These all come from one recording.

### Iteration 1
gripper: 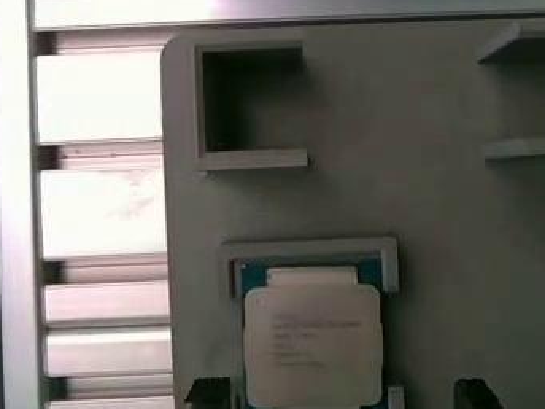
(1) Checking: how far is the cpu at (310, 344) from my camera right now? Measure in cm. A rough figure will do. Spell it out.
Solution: twenty centimetres
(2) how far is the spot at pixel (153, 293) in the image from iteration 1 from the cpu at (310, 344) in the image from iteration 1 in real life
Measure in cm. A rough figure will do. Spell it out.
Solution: six centimetres

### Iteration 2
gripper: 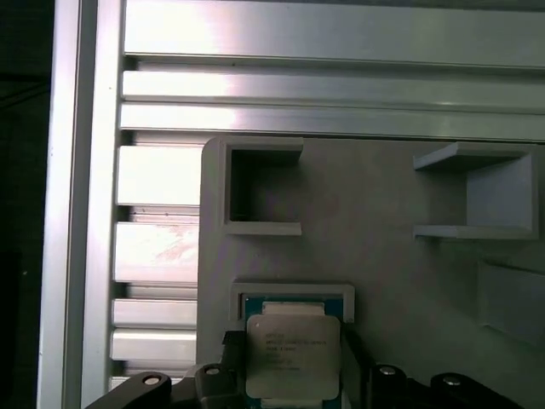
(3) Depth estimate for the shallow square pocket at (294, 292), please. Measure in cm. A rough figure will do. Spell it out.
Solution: sixteen centimetres
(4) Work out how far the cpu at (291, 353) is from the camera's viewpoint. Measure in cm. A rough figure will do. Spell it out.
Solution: fifteen centimetres
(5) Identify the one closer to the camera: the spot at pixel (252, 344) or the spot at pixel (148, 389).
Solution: the spot at pixel (148, 389)
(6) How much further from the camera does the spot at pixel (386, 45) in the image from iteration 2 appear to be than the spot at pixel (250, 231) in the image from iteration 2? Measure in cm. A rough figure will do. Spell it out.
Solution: five centimetres
